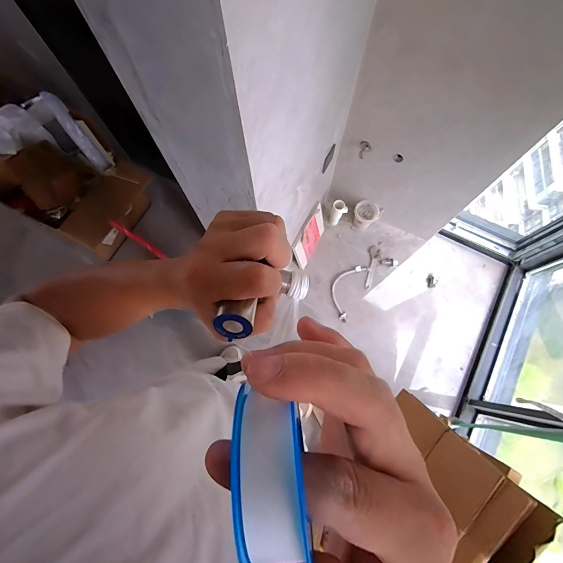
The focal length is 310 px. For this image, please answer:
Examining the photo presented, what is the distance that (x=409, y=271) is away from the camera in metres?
1.639

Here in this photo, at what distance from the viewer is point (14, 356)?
0.861ft

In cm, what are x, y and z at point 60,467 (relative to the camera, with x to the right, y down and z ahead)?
(-14.8, 12.4, 20.5)

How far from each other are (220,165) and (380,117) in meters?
0.868

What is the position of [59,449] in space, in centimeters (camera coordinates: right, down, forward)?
(-15.6, 11.8, 21.6)

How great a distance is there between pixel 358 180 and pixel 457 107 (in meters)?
0.557

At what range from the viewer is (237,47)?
0.371 m

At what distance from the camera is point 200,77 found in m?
0.428

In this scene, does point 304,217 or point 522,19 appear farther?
point 304,217

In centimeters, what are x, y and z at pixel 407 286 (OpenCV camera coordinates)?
(67.1, 2.4, 163.7)

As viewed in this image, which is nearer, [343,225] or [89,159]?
[89,159]

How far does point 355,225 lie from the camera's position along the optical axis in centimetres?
163.5

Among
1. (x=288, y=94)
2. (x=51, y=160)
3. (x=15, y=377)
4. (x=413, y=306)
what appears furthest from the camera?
(x=413, y=306)

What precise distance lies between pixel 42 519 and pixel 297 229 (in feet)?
4.270

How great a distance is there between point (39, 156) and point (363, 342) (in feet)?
5.181

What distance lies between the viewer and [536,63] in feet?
2.743

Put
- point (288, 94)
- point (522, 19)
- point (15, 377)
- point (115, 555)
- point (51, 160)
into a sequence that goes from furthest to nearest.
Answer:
point (51, 160), point (522, 19), point (288, 94), point (15, 377), point (115, 555)

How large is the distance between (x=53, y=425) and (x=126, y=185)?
4.468ft

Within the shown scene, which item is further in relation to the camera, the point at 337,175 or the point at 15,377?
the point at 337,175

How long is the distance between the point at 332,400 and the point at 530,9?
1152 mm

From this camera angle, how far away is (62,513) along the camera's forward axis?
0.597 ft

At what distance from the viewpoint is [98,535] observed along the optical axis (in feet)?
0.592

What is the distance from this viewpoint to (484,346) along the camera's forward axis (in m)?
1.484
